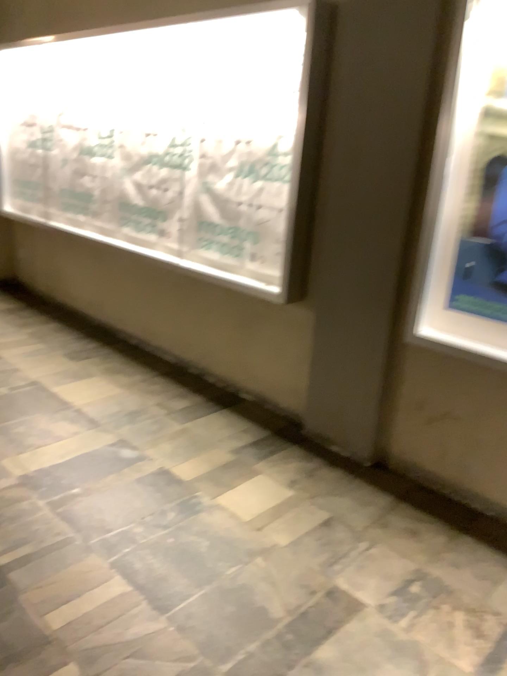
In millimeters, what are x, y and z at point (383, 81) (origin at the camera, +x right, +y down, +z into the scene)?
(579, -1105, 2520)

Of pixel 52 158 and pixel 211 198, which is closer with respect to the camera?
pixel 211 198

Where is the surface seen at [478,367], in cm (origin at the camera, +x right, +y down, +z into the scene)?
(99, 16, 249)

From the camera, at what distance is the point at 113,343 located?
4496 mm

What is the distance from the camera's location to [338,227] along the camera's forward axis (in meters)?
2.82

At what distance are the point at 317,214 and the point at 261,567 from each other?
1.74 m

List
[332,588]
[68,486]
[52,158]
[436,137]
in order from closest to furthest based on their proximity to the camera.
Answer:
[332,588]
[436,137]
[68,486]
[52,158]

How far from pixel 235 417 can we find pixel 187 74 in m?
2.09

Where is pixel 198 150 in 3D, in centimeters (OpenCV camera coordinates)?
(-33, -110, 348)

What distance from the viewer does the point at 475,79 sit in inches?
89.2

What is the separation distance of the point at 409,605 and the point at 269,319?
1736 millimetres

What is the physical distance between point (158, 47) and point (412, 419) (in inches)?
107

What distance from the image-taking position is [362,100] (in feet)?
8.55

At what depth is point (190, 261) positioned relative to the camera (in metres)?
3.70

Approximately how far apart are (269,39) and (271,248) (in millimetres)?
1074

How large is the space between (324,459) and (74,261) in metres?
2.85

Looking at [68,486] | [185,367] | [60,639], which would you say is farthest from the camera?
[185,367]

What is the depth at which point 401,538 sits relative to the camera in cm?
242

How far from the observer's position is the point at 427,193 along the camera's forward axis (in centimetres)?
246

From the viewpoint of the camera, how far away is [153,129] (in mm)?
3740

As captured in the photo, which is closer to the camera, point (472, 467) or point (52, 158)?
point (472, 467)

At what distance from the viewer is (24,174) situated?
16.3 ft

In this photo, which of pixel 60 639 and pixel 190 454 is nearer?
pixel 60 639
